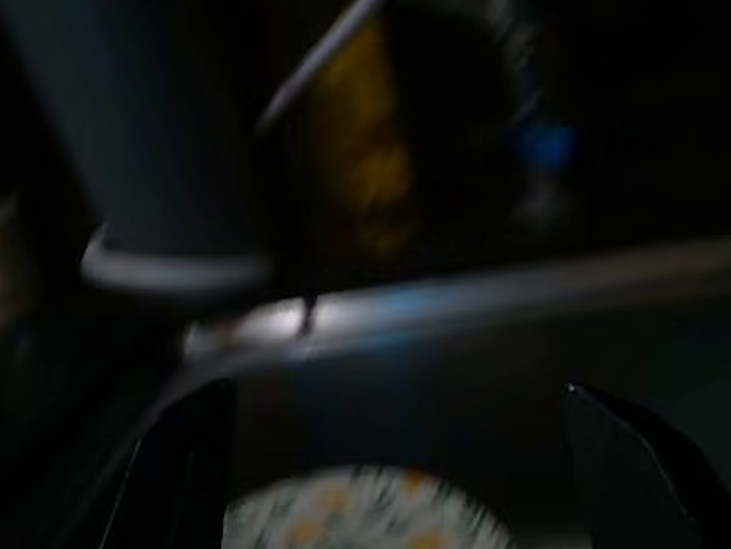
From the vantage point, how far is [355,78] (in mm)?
443

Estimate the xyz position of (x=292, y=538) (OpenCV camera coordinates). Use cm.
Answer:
(-4.0, 14.3, 36.2)

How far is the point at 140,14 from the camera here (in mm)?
387

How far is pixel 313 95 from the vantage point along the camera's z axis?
45.4cm

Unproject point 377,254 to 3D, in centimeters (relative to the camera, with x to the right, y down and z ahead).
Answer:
(0.8, -1.5, 47.7)

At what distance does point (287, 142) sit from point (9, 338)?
259mm

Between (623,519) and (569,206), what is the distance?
380 mm

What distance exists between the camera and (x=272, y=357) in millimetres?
443

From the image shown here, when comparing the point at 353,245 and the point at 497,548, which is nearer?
the point at 497,548

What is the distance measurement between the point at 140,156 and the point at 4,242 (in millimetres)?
187

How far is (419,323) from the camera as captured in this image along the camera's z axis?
0.430m

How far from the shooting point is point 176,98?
408 mm

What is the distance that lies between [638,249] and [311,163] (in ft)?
0.739

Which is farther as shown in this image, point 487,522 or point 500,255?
point 500,255

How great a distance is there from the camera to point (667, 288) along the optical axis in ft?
1.313

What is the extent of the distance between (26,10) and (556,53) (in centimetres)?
30.6

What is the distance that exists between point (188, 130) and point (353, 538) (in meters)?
0.258

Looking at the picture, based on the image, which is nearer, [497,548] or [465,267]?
[497,548]

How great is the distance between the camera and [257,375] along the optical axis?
44.0cm

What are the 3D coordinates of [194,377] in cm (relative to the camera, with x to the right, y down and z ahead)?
(-11.3, 6.8, 44.3)

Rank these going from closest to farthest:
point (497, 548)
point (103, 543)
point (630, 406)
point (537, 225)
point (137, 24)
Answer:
1. point (103, 543)
2. point (630, 406)
3. point (497, 548)
4. point (137, 24)
5. point (537, 225)

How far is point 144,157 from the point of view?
0.414 m

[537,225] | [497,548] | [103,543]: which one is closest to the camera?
[103,543]
